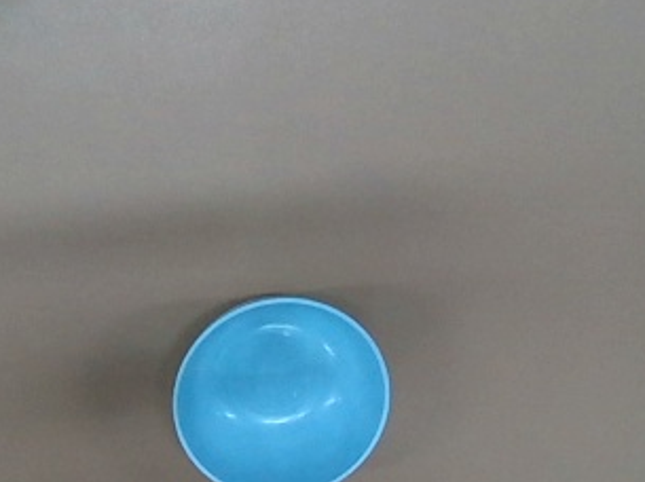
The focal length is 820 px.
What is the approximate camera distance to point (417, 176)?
0.54m

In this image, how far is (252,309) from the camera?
528mm

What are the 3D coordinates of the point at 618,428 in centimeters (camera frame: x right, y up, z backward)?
(21.1, -13.5, -60.5)

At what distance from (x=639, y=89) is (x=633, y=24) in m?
0.04

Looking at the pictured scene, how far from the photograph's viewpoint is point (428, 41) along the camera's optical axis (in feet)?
1.72

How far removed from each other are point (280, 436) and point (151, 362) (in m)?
0.10

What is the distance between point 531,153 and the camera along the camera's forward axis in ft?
1.80

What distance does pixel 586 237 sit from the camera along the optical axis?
0.57 m

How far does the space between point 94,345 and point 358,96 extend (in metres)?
0.23

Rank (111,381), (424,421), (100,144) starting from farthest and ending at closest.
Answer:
(424,421), (111,381), (100,144)

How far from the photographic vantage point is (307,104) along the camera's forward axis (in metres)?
0.52

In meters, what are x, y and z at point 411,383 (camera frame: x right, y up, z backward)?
(0.060, -0.099, -0.571)

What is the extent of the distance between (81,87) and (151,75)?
43 mm

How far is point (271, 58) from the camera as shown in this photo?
1.669ft

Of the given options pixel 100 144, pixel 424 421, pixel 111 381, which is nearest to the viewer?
pixel 100 144

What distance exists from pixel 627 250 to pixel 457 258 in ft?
0.38

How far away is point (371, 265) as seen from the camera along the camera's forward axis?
21.56 inches

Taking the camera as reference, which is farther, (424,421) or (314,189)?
(424,421)

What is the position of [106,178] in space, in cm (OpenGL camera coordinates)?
(-13.6, 3.9, -50.6)

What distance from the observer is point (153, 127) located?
0.51 meters

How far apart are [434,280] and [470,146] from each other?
3.54 inches

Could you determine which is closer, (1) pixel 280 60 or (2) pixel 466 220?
(1) pixel 280 60
